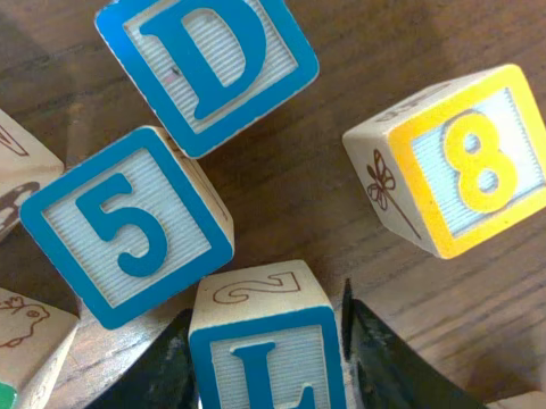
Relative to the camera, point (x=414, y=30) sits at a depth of 10.0 cm.
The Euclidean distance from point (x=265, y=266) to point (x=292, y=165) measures 2.9 cm.
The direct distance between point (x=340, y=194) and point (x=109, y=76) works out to 6.8 cm.
